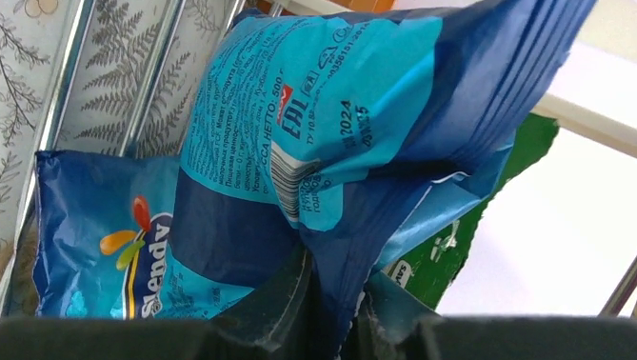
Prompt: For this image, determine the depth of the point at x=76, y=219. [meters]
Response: ~0.21 meters

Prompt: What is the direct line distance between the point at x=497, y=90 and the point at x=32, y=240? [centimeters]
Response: ~22 centimeters

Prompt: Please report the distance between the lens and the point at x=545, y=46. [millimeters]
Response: ~68 millimeters

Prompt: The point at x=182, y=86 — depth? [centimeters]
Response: ~31 centimeters

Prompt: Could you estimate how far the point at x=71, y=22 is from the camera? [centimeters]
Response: ~21 centimeters

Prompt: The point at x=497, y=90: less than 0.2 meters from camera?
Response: yep

